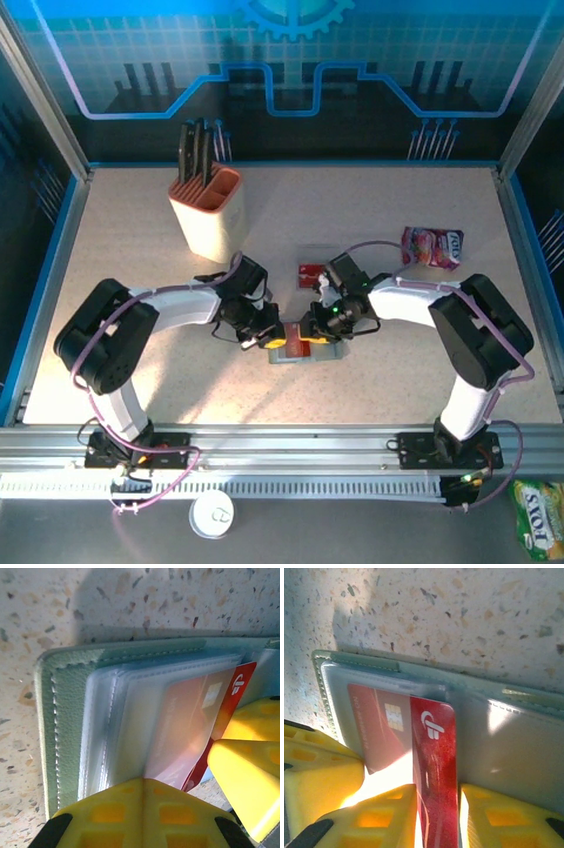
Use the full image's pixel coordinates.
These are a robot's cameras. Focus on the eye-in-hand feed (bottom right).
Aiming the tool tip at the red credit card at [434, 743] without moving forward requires 0.1 inches left and 1.0 inches up.
